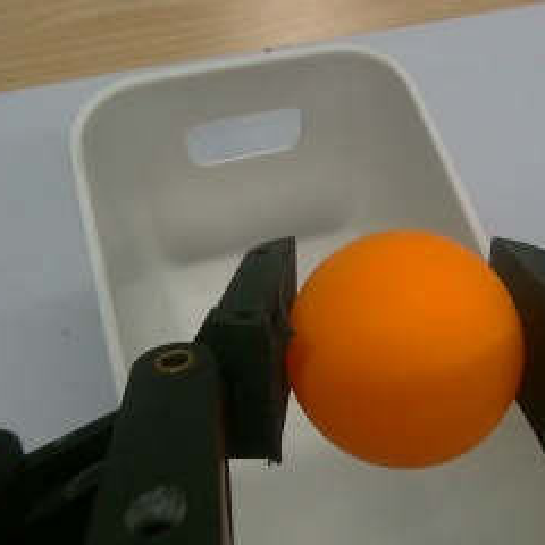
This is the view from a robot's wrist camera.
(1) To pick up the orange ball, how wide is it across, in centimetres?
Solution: ~4.2 cm
